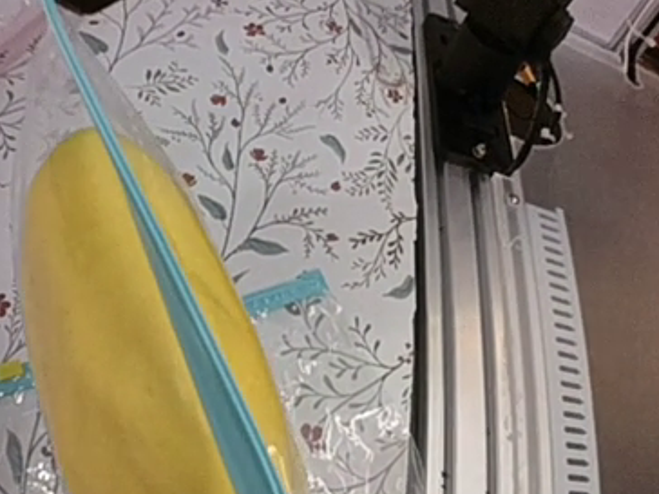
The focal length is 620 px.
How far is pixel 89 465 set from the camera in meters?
0.121

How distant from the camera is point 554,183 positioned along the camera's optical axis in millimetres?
502

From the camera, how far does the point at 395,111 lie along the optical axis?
489mm

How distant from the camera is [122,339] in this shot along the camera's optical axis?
120 millimetres

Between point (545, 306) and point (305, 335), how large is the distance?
0.183 meters

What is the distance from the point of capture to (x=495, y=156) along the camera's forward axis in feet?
1.581

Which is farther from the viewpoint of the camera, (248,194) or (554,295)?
(554,295)

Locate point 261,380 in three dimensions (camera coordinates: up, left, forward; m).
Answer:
(-0.026, 0.013, 0.119)

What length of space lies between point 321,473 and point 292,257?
13.3cm

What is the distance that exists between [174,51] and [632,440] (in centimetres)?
44.1

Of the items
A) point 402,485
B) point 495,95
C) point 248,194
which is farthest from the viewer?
point 495,95

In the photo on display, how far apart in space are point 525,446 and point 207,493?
0.959 feet

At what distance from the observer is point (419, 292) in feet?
1.301

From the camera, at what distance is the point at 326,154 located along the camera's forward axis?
0.436m

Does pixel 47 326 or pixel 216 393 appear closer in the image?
pixel 216 393

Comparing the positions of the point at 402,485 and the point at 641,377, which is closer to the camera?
the point at 402,485

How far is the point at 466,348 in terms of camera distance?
381 millimetres

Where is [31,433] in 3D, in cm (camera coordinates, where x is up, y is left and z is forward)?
(-9.2, 14.7, 27.1)

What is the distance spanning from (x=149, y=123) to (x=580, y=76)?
47.1 centimetres

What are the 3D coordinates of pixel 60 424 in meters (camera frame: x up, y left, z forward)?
(-0.040, 0.061, 0.127)

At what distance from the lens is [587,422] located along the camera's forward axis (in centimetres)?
37.7

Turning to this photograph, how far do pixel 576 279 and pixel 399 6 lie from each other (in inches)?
12.72

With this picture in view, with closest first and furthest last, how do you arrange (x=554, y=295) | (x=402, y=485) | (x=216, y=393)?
(x=216, y=393)
(x=402, y=485)
(x=554, y=295)
